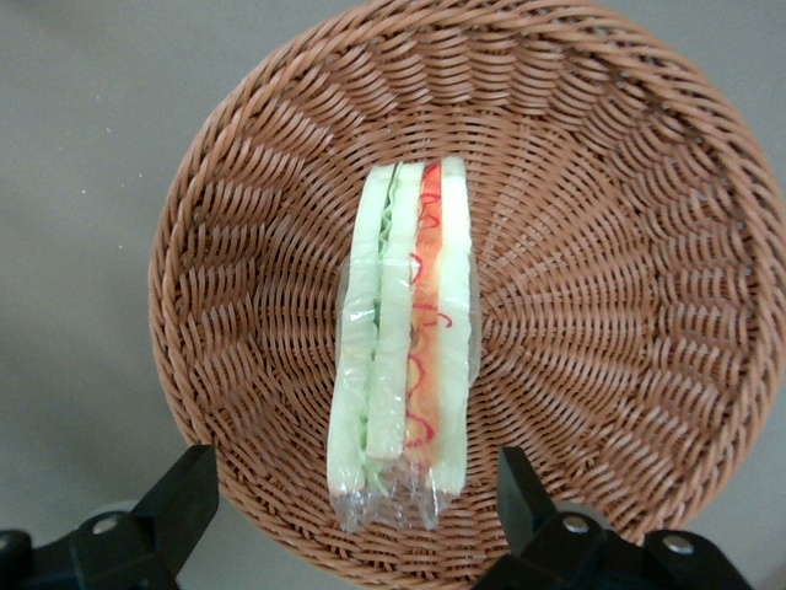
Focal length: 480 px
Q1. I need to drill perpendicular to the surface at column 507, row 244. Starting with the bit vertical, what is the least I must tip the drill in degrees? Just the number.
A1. 4

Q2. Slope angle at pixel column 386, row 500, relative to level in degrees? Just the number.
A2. 16

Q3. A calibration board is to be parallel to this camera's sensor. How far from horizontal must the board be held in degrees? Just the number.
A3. 12

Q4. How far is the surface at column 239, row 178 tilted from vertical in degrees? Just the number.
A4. 27

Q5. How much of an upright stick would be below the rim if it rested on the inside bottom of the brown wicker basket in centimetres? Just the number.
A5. 4.6

